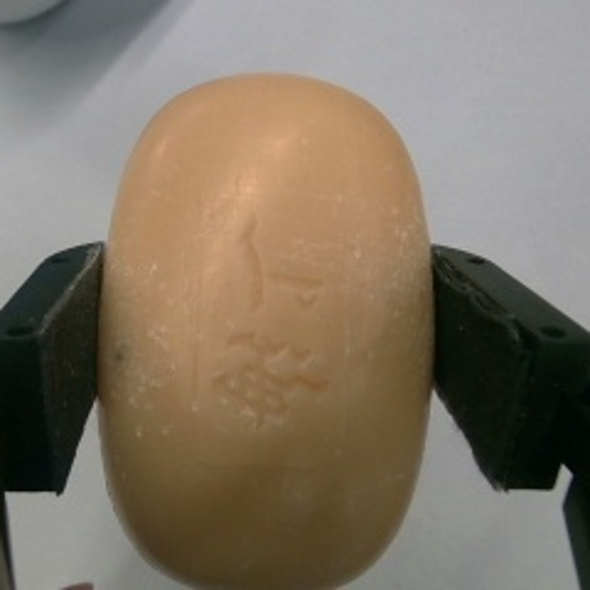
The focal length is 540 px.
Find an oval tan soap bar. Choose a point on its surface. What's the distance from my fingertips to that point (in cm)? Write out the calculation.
Where the fingertips would meet: at (252, 272), depth ≈ 10.8 cm
Oval tan soap bar: at (266, 323), depth ≈ 7.7 cm
Forward = object depth − fingertip depth = 7.7 − 10.8 = -3.1 cm
Right of the fingertips ≈ 0.1 cm
Down from the fingertips ≈ 0.9 cm
Straight-line distance = √(forward² + right² + down²) = √((-3.1)² + 0.1² + 0.9²) = 3.2 cm
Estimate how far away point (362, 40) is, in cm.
20.8
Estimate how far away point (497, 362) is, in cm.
7.6
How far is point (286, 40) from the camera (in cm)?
20.9
